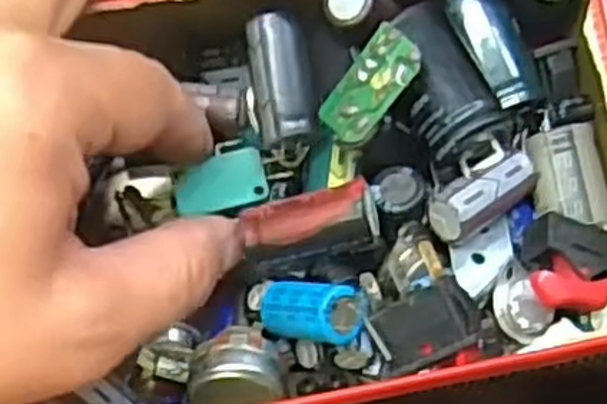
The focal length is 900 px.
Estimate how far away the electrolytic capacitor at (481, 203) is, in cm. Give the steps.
Opposite edges: (430, 227), (532, 162)
Real span ≈ 3.5 cm
Span in pixels = √((532 - 430)² + (227 - 162)²) = 121 px
Distance from the camera = focal length · real span / span in pixels = 900 · 3.5 / 121 = 26.0 cm
